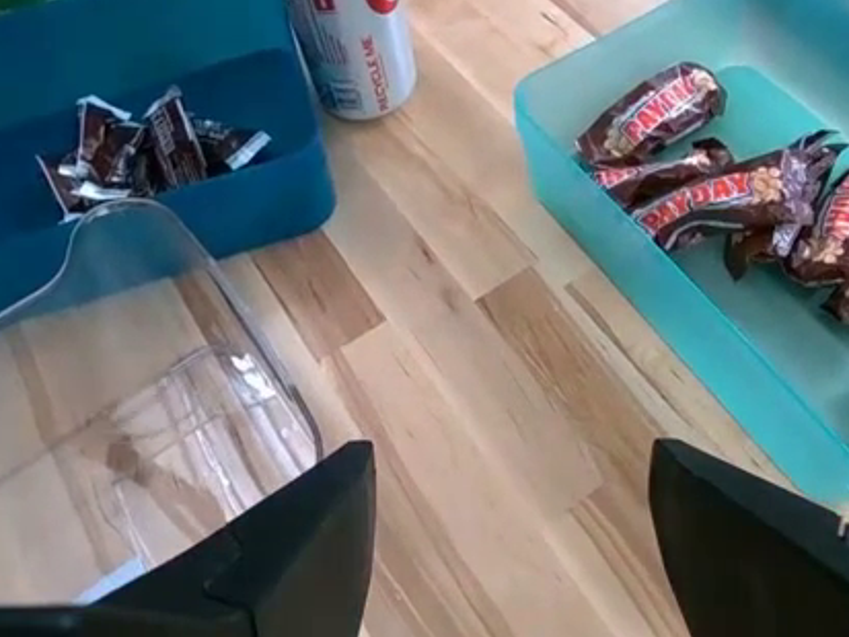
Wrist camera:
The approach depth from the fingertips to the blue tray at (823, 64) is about 31.6 centimetres.
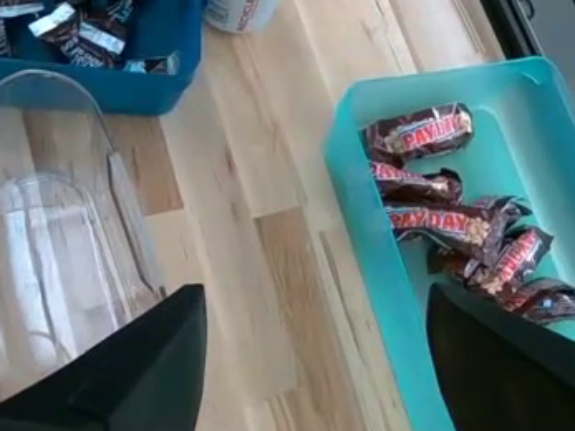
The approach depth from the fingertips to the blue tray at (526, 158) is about 33.4 centimetres.
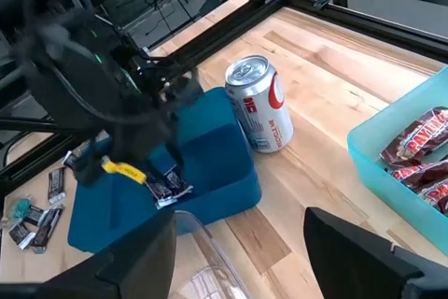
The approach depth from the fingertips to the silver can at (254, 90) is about 25.6 centimetres.
